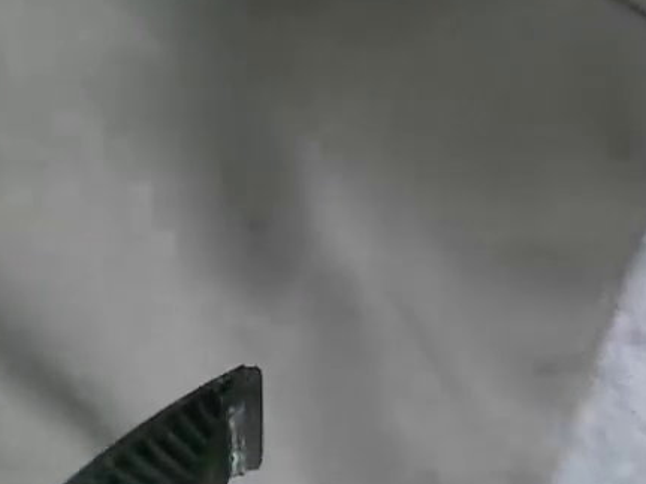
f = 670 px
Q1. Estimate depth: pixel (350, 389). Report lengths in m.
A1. 0.170

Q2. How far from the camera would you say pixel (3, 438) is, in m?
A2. 0.177

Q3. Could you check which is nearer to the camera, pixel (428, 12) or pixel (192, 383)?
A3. pixel (428, 12)

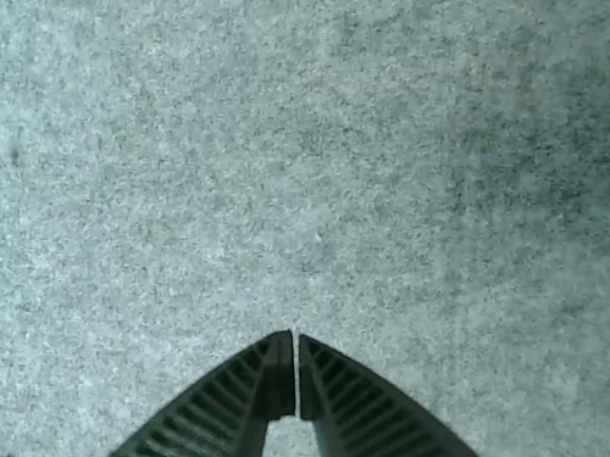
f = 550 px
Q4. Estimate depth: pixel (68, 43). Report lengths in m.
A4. 0.278

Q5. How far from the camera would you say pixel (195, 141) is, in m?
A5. 0.260

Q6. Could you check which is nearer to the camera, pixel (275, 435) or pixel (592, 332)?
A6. pixel (592, 332)

